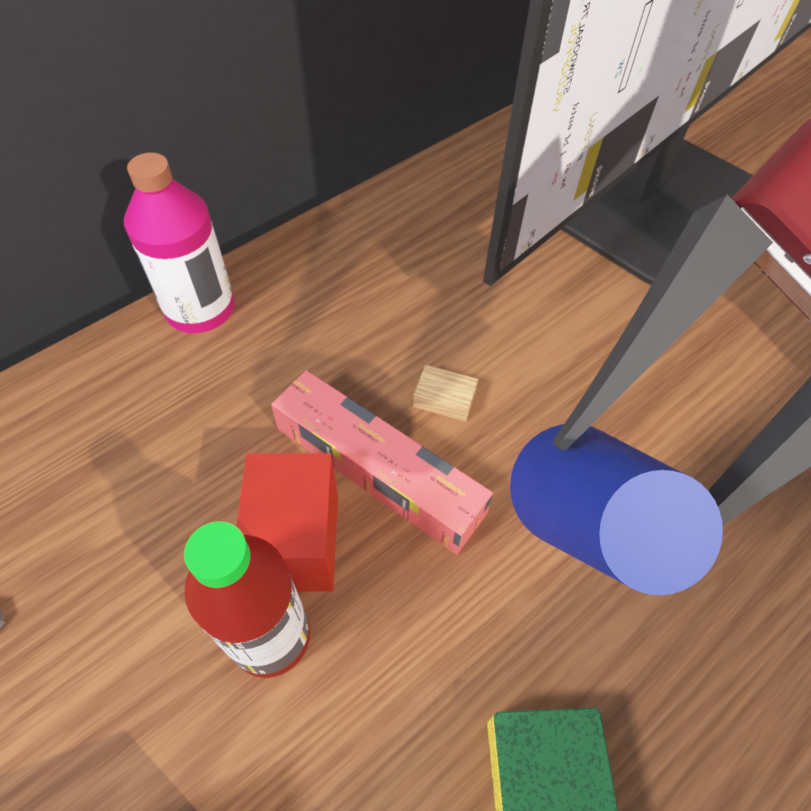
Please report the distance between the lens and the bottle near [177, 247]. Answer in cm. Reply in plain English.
Roughly 53.5 centimeters from the viewpoint.

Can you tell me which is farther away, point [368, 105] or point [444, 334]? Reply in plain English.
That's point [368, 105].

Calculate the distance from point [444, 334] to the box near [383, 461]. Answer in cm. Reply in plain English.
Just about 17.2 centimeters.

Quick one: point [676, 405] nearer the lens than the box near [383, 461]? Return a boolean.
false

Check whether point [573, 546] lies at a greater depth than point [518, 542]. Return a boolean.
false

